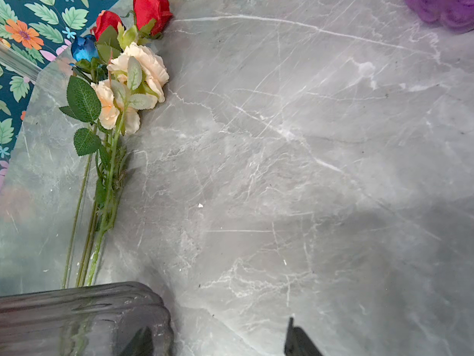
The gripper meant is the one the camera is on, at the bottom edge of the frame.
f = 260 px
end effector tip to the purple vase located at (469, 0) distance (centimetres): 23.1
